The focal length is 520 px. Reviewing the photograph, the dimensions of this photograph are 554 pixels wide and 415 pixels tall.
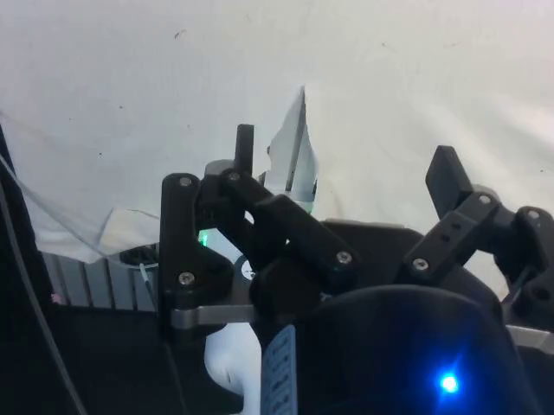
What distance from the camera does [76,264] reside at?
2.887ft

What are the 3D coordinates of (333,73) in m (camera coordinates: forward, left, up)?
(0.616, -0.064, 0.168)

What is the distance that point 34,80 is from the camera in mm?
629

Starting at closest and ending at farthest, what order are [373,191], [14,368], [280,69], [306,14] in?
[306,14] < [280,69] < [373,191] < [14,368]

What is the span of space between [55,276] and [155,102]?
0.419 m

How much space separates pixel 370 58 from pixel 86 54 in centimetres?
32.1

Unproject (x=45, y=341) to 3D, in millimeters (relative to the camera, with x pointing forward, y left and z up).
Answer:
(935, 410, -219)

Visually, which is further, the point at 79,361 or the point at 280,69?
the point at 79,361

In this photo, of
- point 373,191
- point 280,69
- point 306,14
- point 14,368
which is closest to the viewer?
point 306,14

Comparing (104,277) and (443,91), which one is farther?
(104,277)

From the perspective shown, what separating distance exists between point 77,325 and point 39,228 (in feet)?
0.762

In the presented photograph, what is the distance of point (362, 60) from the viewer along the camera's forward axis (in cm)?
60.4

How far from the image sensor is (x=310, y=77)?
621 millimetres

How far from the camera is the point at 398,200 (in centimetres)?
75.3

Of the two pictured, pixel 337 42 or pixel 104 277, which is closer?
pixel 337 42

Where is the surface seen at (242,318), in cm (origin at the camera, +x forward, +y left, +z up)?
(14.6, 1.0, -2.8)

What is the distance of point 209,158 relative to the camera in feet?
2.348

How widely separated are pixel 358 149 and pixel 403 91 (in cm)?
9.9

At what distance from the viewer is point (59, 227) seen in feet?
2.675

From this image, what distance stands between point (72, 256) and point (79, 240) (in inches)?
1.31

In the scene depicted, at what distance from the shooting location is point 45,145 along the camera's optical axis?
2.303 feet

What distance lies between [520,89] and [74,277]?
740 millimetres

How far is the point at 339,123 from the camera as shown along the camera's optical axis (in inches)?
26.24
